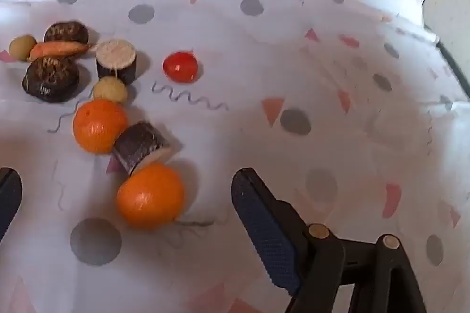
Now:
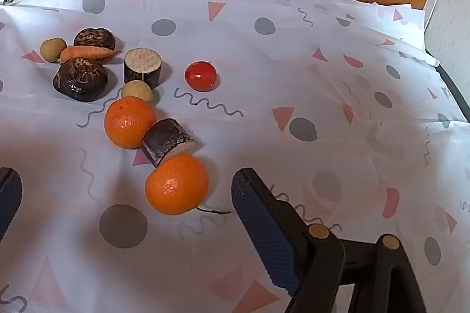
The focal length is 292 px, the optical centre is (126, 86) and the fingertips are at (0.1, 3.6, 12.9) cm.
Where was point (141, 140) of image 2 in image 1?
[112, 148]
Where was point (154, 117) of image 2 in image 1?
[125, 121]
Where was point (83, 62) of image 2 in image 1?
[51, 61]
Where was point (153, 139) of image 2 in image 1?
[124, 147]
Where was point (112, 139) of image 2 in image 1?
[82, 146]
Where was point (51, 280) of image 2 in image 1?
[25, 300]
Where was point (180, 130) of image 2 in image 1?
[153, 135]
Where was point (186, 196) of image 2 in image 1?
[158, 212]
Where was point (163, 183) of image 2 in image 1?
[132, 199]
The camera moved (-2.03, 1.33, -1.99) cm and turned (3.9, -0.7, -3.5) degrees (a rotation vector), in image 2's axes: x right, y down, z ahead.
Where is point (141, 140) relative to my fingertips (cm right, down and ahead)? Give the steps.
In image 1: (112, 148)
Lens distortion: small
Without the rotation = (112, 148) rotated by (-3.9, 0.7, 3.5) degrees = (111, 168)
Shift in x = 111 - 141 = -30 px
Pixels from centre = 111 - 126 = -15 px
Depth = (focal length * move right - pixels from centre * move ahead) / shift = (292 * (-2.03) - (-15) * (-1.99)) / (-30) = (-592.76 - 29.85) / (-30) = -622.61 / (-30) = 20.8 cm
Right of the camera = (x - centre x) * depth / focal length = (141 - 126) * 20.8 / 292 = 1.1 cm
Down from the camera = (y - centre y) * depth / focal length = (140 - 86) * 20.8 / 292 = 3.8 cm
From the fingertips = (right, down, depth) - fingertips = (1.1, 3.8, 20.8) - (0.1, 3.6, 12.9) = (1.0, 0.2, 7.9) cm
Is that point where the fingertips would close? no
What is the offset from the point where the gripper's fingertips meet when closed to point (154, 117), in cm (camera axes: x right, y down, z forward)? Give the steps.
In image 1: (125, 121)
Lens distortion: small
Without the rotation = (125, 121) rotated by (-3.9, 0.7, 3.5) degrees = (126, 141)
Shift in x = 126 - 154 = -28 px
Pixels from centre = 126 - 126 = 0 px
Depth = (focal length * move right - pixels from centre * move ahead) / shift = (292 * (-2.03) - 0 * (-1.99)) / (-28) = (-592.76 - 0) / (-28) = -592.76 / (-28) = 21.2 cm
Right of the camera = (x - centre x) * depth / focal length = (154 - 126) * 21.2 / 292 = 2.0 cm
Down from the camera = (y - centre y) * depth / focal length = (117 - 86) * 21.2 / 292 = 2.3 cm
From the fingertips = (right, down, depth) - fingertips = (2.0, 2.3, 21.2) - (0.1, 3.6, 12.9) = (1.9, -1.3, 8.3) cm
Is that point where the fingertips would close? no
